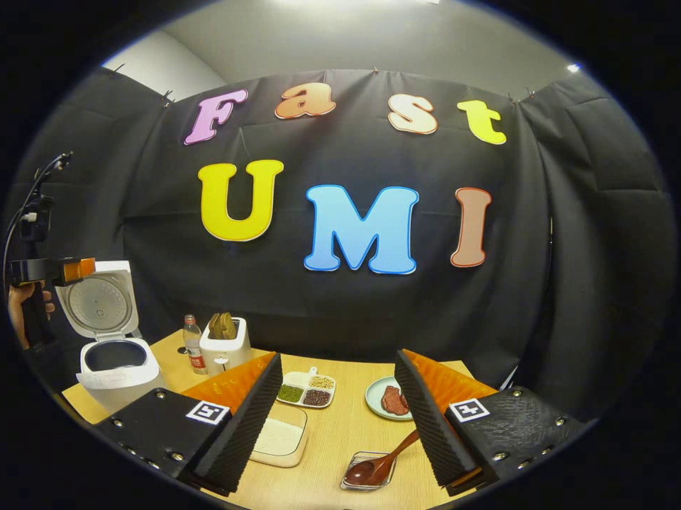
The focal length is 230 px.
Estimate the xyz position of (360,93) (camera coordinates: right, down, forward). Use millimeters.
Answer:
(81, -725, 690)

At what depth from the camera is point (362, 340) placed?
0.721 metres

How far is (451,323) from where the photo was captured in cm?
70.3

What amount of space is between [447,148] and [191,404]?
0.922 m

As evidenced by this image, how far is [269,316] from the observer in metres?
0.727

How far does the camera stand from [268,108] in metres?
0.690

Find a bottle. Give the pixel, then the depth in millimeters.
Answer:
[192, 346], 478 millimeters

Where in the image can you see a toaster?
(224,343)

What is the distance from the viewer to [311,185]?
2.302ft

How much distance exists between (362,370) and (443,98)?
4.044ft

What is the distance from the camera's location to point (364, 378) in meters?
0.579

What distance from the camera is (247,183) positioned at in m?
0.703

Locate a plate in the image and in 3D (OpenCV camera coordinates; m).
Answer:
(375,399), at (0.090, 0.416, 0.471)

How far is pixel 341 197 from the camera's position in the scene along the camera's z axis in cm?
70.0

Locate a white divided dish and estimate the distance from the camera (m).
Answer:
(306, 390), 0.506 m

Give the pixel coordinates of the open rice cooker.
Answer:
(113, 361)

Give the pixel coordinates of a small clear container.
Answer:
(380,483)

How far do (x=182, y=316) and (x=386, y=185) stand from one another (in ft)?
3.045

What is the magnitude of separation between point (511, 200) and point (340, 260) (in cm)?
69.9

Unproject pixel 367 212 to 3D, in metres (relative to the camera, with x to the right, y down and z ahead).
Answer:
(0.083, -0.152, 0.700)

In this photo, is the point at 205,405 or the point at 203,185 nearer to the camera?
the point at 205,405

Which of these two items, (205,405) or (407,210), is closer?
(205,405)
